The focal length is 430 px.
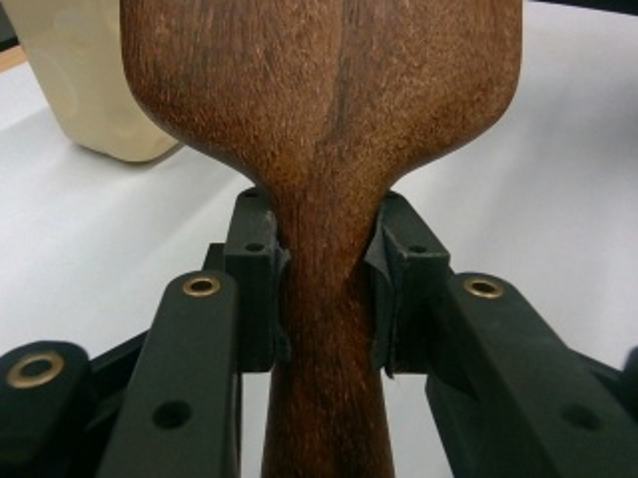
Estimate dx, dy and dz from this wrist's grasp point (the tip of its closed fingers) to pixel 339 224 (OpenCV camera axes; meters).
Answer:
(0.003, -0.011, -0.021)

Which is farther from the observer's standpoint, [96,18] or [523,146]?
[523,146]

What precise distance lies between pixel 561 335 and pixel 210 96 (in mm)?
172

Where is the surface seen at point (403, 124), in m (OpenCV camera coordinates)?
(0.018, -0.025, 0.095)

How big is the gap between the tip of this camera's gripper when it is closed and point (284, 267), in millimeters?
26

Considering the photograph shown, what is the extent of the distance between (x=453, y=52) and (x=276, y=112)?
0.130ft

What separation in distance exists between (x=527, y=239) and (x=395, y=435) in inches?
4.89

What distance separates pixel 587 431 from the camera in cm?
5.0

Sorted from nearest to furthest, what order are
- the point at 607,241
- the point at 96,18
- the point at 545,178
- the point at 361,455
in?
the point at 361,455, the point at 96,18, the point at 607,241, the point at 545,178

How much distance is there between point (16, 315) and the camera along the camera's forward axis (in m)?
0.187

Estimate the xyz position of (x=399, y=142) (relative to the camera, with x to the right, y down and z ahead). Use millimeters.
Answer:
(17, -21, 95)

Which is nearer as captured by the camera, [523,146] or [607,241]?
[607,241]

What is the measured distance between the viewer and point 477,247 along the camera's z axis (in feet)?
0.726

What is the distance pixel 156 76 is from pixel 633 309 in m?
0.212

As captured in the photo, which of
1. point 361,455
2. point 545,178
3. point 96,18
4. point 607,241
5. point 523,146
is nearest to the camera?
point 361,455

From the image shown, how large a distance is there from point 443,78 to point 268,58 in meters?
0.038

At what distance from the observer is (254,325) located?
0.082 metres

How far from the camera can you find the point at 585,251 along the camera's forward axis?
220 mm

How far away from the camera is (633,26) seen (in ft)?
1.328

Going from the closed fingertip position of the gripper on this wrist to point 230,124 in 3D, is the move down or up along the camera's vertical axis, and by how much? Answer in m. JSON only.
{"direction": "up", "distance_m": 0.033}

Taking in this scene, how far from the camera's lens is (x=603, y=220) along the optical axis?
0.236 m

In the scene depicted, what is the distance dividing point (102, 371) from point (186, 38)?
68 mm

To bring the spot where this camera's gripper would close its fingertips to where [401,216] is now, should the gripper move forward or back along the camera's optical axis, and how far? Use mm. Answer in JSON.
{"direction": "back", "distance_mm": 19}

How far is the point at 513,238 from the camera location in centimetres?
22.6

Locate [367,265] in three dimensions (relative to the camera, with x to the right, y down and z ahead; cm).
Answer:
(1.0, 0.6, 9.2)

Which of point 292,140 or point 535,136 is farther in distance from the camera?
point 535,136

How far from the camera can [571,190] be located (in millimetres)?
253
